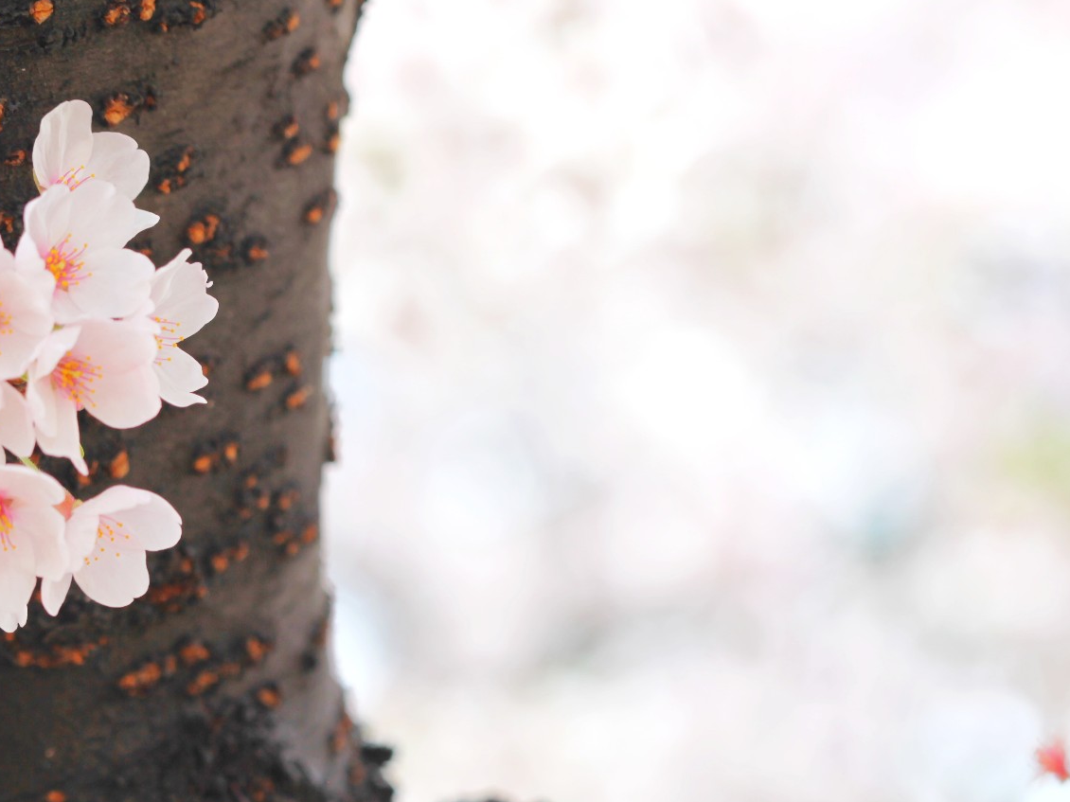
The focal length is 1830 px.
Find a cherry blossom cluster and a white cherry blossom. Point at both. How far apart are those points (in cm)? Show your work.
Cherry blossom cluster: at (10, 389), depth ≈ 37.9 cm
White cherry blossom: at (179, 324), depth ≈ 42.3 cm
Offset across the image ≈ 3.8 cm
Depth offset = 42.3 − 37.9 = 4.4 cm
Total distance = √(offset across the image² + depth offset²) = √(3.8² + 4.4²) = 5.8 cm
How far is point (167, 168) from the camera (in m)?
0.470
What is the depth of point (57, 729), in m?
0.510
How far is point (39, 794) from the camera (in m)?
0.514
